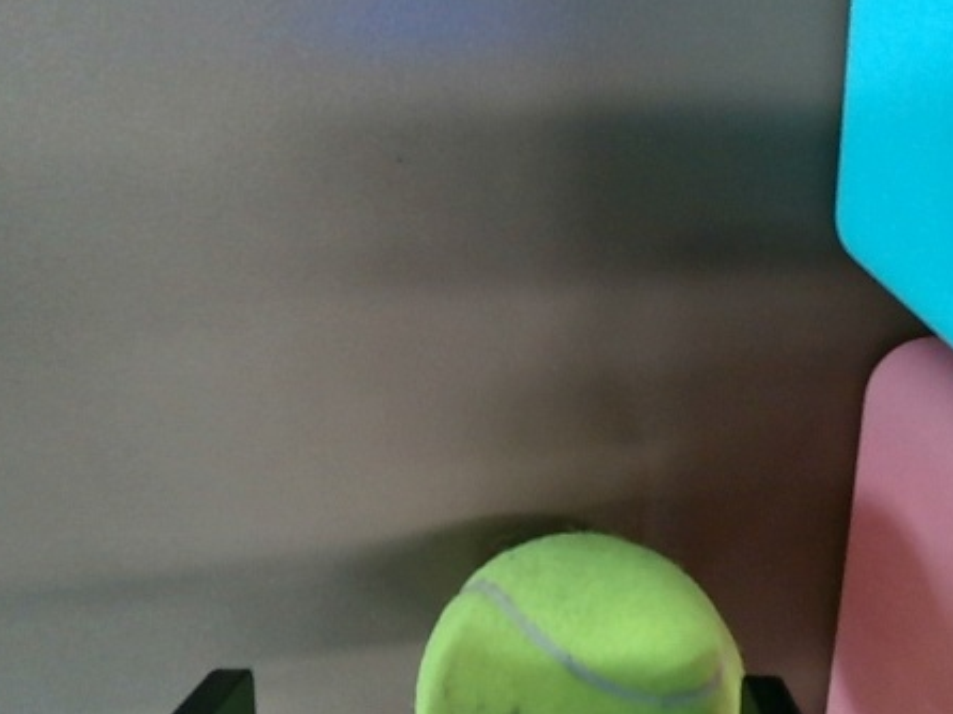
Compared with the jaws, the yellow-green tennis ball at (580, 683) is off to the right.
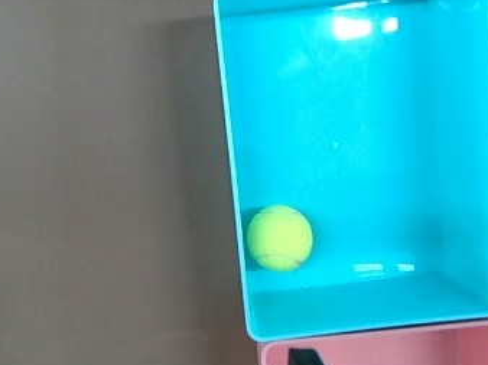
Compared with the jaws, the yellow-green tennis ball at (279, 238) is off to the right.
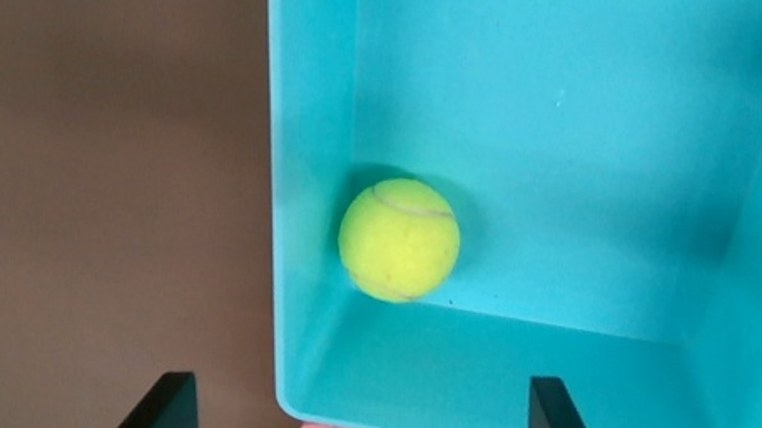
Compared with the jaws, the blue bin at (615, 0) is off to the right.
